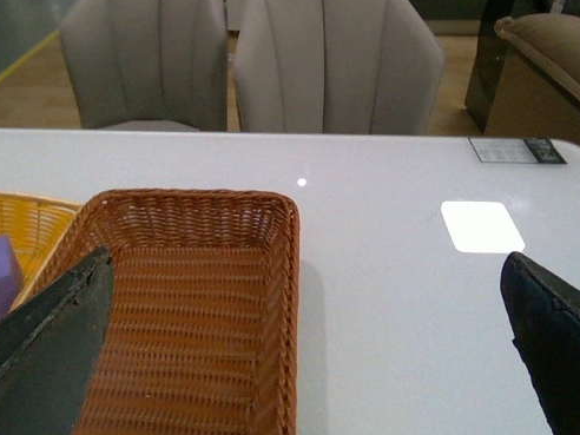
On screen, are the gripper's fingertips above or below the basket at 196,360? above
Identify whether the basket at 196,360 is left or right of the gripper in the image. left
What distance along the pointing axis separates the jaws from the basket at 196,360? 20.6 cm
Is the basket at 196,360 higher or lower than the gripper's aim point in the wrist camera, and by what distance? down: 30.9 cm
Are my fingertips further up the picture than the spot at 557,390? yes
